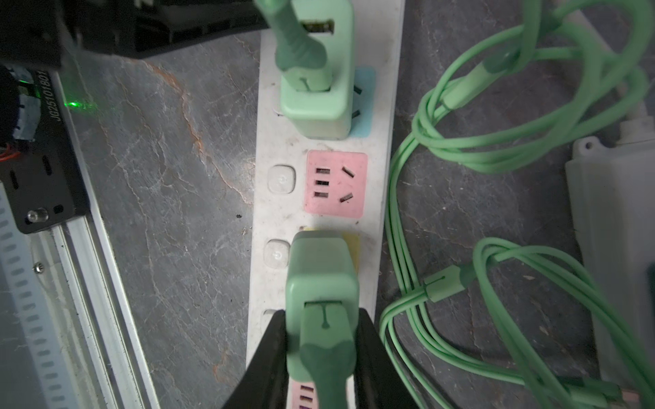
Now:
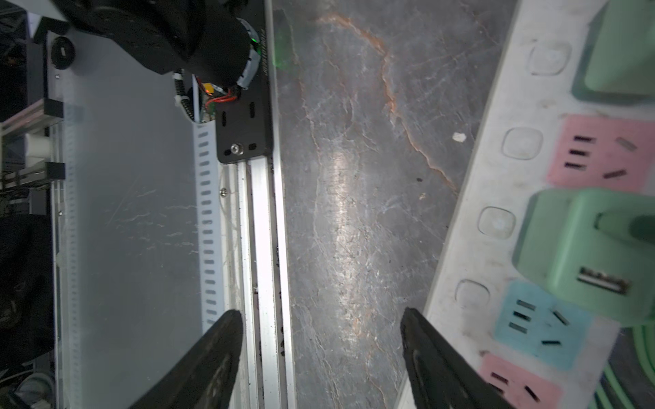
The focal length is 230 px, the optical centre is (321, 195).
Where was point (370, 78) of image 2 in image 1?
[172, 118]
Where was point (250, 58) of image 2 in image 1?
[22, 105]
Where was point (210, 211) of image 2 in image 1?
[29, 293]
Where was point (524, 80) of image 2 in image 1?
[275, 124]
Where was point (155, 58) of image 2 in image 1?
moved
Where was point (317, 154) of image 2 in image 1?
[138, 205]
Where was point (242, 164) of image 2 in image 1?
[57, 228]
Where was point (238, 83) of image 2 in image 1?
[16, 136]
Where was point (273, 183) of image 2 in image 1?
[99, 244]
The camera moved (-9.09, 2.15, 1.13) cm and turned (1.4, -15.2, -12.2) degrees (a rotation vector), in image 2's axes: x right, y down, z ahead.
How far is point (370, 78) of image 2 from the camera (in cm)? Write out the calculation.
Match in image 1: (172, 118)
Lens distortion: small, but non-square pixels can throw off triangulation
Estimated depth: about 18.9 cm
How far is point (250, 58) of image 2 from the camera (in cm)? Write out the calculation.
Match in image 1: (22, 105)
Lens distortion: small, but non-square pixels can throw off triangulation
Estimated depth: about 21.9 cm
